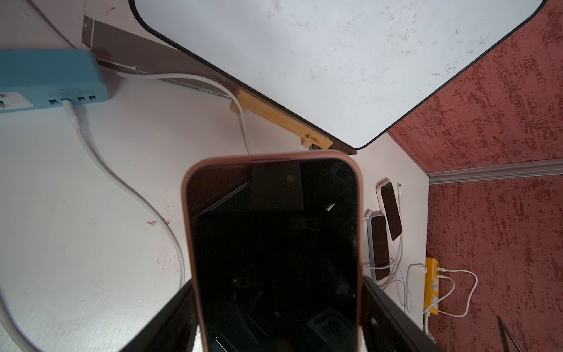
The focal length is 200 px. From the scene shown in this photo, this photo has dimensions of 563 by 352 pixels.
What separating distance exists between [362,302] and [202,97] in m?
0.311

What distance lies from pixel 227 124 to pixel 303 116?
128mm

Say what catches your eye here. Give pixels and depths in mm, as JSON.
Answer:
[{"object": "white lead", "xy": [121, 182], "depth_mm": 235}, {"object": "wooden stand", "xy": [274, 117], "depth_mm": 310}, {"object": "blue charger hub", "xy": [52, 76], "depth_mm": 180}]

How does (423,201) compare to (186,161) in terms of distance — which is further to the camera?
(423,201)

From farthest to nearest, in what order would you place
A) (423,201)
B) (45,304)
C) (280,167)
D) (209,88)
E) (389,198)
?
(423,201), (389,198), (209,88), (45,304), (280,167)

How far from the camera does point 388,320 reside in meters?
0.069

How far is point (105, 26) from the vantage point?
0.233 m

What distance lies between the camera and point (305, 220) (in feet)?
0.257

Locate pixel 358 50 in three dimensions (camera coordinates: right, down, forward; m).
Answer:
(0.107, -0.157, 0.266)

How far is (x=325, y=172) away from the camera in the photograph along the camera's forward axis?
0.076 meters

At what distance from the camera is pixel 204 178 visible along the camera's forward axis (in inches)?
2.98

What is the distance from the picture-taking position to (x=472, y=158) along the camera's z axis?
0.660 m

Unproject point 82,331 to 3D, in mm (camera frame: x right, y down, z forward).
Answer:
(-205, 154, 205)

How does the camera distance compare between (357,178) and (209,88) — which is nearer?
(357,178)

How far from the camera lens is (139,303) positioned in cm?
23.3

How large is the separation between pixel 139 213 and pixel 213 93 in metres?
0.188

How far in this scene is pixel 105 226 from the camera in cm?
22.4

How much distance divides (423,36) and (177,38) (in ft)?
1.028
